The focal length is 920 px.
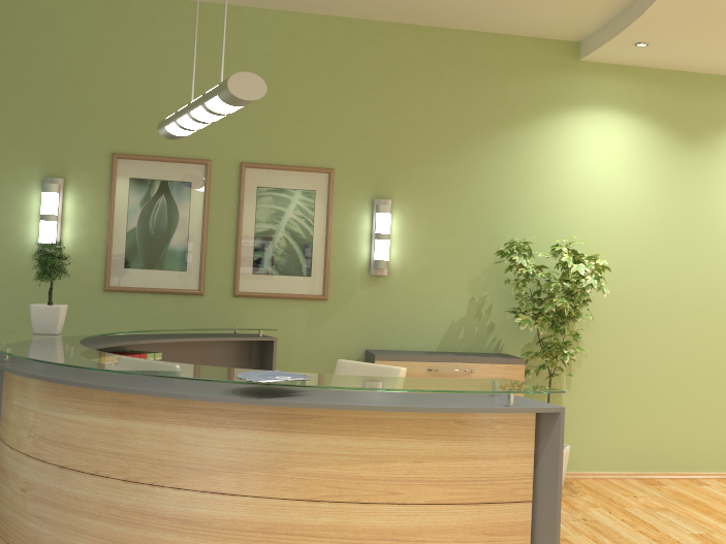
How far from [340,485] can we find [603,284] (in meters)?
4.04

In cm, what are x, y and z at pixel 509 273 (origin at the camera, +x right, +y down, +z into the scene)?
(116, 1, 717)

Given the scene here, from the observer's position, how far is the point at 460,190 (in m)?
7.10

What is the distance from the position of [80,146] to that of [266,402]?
162 inches

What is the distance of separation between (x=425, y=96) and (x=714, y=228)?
265 cm

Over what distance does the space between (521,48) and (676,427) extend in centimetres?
333

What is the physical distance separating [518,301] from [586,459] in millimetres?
1440

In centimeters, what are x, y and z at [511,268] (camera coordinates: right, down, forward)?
(110, -2, 675)

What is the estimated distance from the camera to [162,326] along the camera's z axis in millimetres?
6052

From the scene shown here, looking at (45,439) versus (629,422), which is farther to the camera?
(629,422)

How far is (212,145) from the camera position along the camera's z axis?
6816mm

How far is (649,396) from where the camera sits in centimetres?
734

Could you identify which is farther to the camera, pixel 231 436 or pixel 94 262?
pixel 94 262

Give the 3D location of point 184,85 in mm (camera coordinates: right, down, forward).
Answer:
(-1310, -1376, 6786)

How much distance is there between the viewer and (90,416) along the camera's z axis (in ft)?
11.7

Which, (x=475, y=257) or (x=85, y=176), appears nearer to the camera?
(x=85, y=176)

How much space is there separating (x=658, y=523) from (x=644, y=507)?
1.44 feet

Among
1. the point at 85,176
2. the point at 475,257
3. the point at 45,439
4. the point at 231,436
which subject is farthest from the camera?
the point at 475,257

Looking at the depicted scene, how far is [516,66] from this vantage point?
7.17 m

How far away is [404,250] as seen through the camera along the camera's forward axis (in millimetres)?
7034

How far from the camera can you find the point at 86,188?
6.68 metres

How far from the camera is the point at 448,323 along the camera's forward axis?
7091 millimetres

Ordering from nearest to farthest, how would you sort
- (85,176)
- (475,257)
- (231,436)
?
(231,436) < (85,176) < (475,257)
